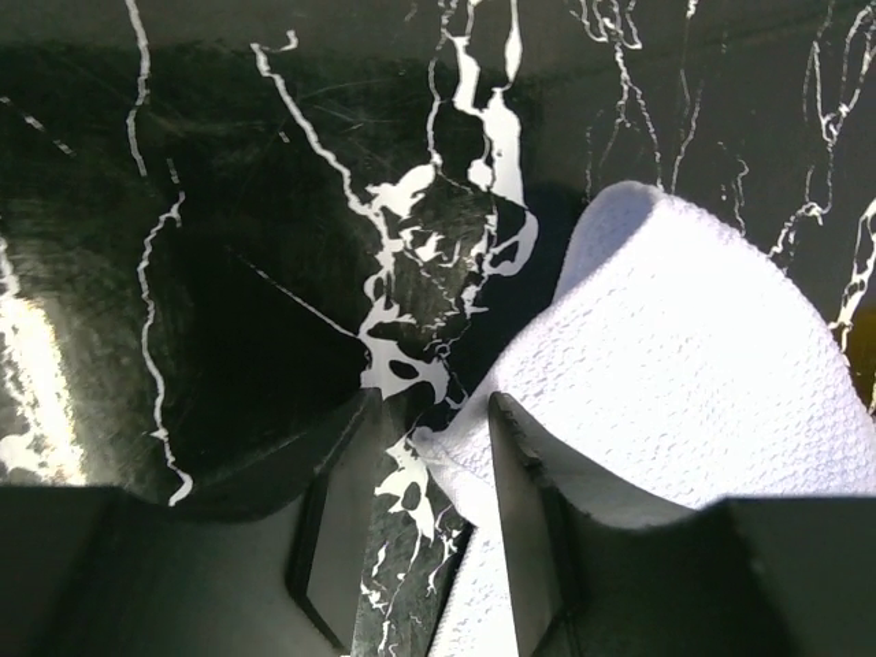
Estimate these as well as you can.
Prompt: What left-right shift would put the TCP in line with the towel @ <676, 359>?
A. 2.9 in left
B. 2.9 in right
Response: B

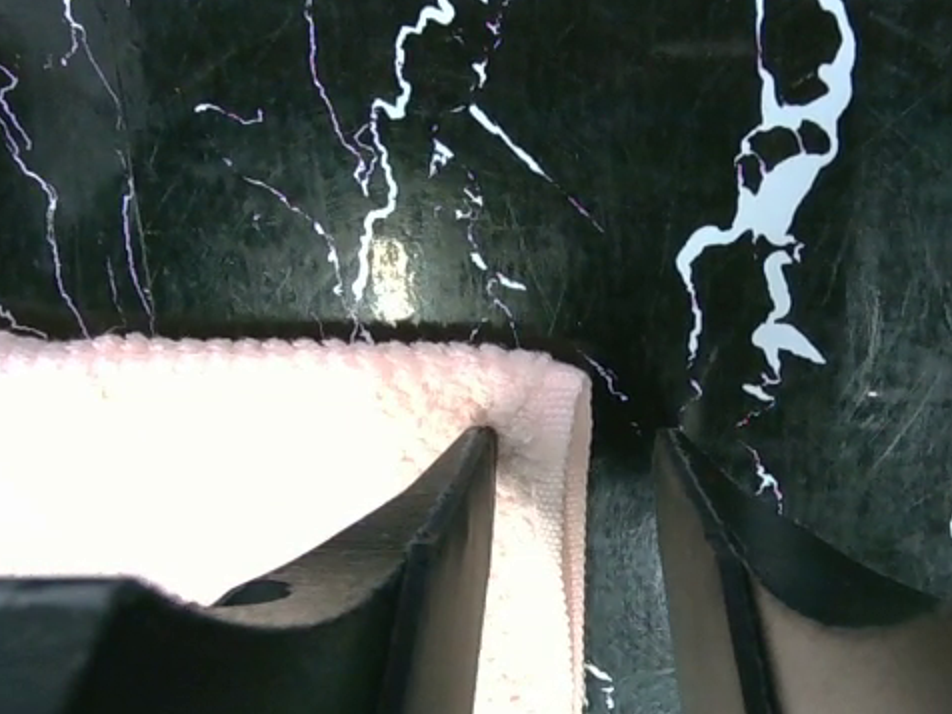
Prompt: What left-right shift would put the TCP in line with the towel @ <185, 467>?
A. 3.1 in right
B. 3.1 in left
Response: B

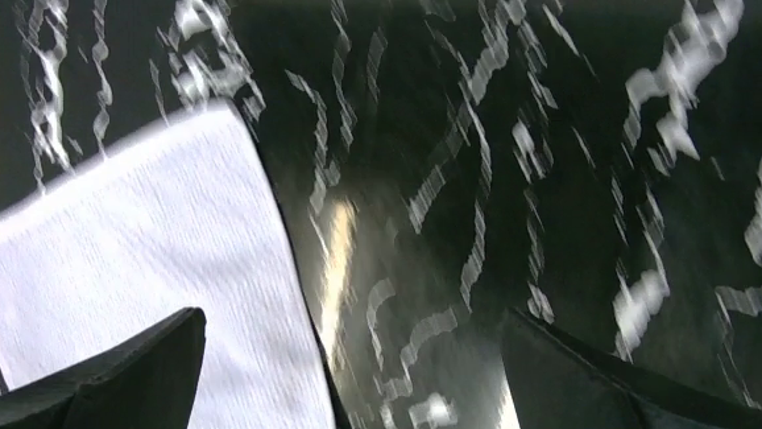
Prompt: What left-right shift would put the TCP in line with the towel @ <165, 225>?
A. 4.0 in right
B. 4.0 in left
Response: B

